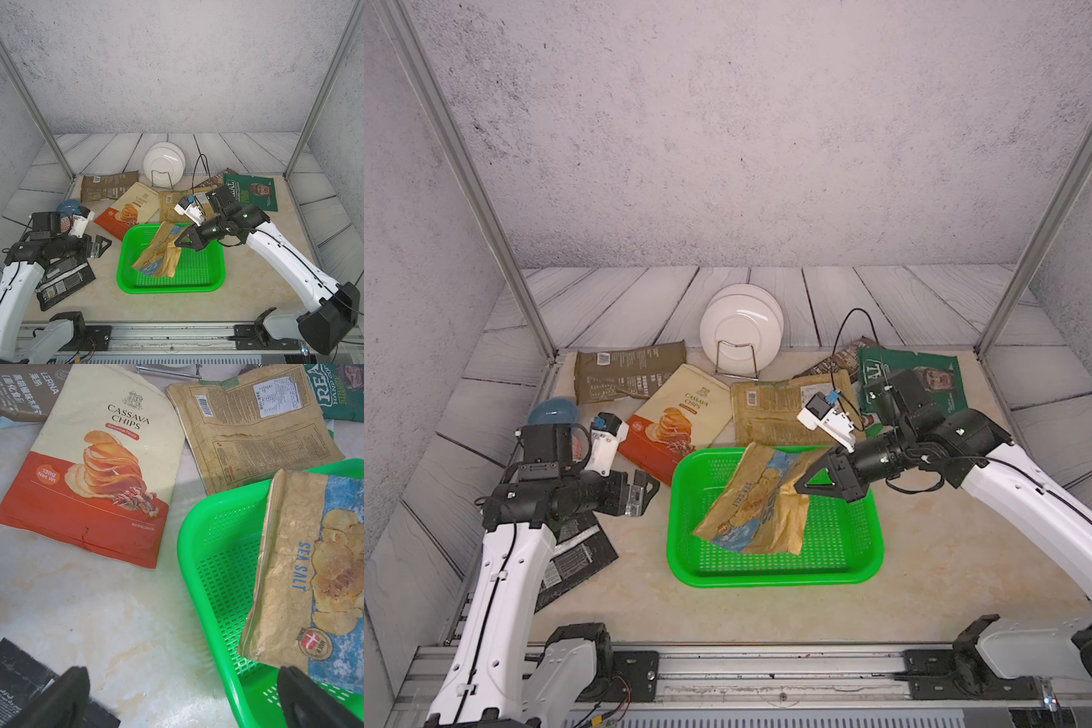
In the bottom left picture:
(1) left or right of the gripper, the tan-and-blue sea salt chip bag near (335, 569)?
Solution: right
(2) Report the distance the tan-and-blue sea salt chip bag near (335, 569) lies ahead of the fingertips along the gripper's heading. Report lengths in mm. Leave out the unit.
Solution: 126
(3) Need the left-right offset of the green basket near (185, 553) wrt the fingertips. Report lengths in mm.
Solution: right 10
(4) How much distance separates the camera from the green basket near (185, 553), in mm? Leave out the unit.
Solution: 203
